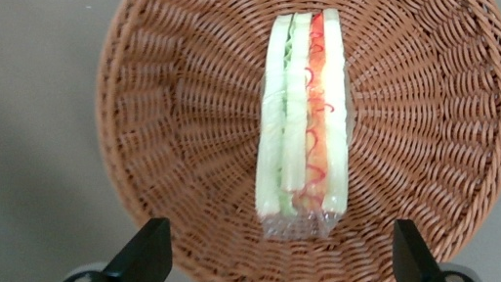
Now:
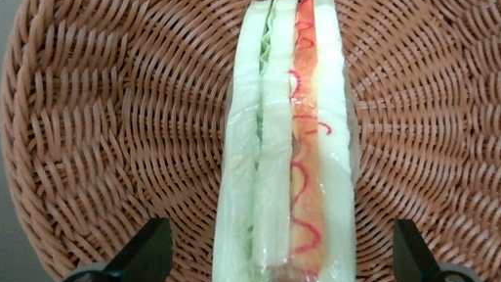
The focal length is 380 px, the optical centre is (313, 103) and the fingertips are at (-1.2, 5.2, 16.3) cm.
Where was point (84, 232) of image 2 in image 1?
[150, 184]
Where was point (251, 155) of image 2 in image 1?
[280, 123]
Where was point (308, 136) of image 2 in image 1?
[318, 112]
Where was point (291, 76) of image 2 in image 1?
[307, 72]
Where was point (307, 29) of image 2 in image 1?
[318, 38]
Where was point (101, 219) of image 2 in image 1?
[160, 176]
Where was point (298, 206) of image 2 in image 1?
[311, 157]
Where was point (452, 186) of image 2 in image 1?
[428, 161]
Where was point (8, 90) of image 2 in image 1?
[103, 77]
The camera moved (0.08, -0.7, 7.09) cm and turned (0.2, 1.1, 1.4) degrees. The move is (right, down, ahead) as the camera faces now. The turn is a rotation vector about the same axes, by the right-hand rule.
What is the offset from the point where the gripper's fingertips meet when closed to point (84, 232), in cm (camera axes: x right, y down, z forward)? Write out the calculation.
Match in image 1: (150, 184)
Lens distortion: small
Corrected for the turn = (150, 184) rotated by (-0.2, -1.1, -1.4) degrees = (143, 190)
Shift in x = 143 - 84 = 59 px
Pixels from centre = 143 - 313 = -170 px
Depth = (focal length * move right - pixels from centre * move ahead) / shift = (380 * 0.08 - (-170) * 7.09) / 59 = (30.4 - (-1205.3)) / 59 = 1235.7 / 59 = 20.9 cm
Right of the camera ≈ -12.7 cm
Down from the camera ≈ 7.2 cm
From the fingertips = (right, down, depth) - fingertips = (-12.7, 7.2, 20.9) - (-1.2, 5.2, 16.3) = (-11.5, 2.0, 4.6) cm
Is that point where the fingertips would close? no
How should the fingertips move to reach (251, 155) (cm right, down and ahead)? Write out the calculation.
Match in image 1: (280, 123)
Lens distortion: small
Corrected for the turn = (280, 123) rotated by (-0.2, -1.1, -1.4) degrees = (273, 125)
Shift in y = 125 - 155 = -30 px
Pixels from centre = 125 - 103 = 22 px
Depth = (focal length * move down - pixels from centre * move ahead) / shift = (380 * (-0.7) - 22 * 7.09) / (-30) = (-266 - 155.98) / (-30) = -421.98 / (-30) = 14.1 cm
Right of the camera = (x - centre x) * depth / focal length = (251 - 313) * 14.1 / 380 = -2.3 cm
Down from the camera = (y - centre y) * depth / focal length = (155 - 103) * 14.1 / 380 = 1.9 cm
From the fingertips = (right, down, depth) - fingertips = (-2.3, 1.9, 14.1) - (-1.2, 5.2, 16.3) = (-1.1, -3.3, -2.2) cm
Is that point where the fingertips would close? no
